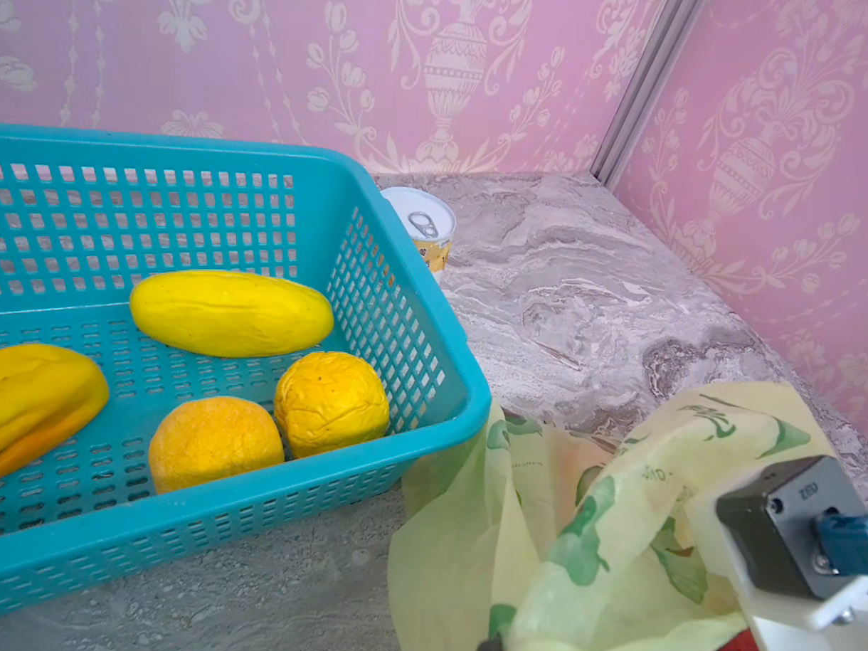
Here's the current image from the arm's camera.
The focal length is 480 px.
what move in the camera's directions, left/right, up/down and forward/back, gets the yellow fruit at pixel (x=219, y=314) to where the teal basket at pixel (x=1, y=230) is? left 12.2cm, up 4.5cm, back 2.1cm
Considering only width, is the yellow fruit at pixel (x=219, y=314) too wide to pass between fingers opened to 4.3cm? yes
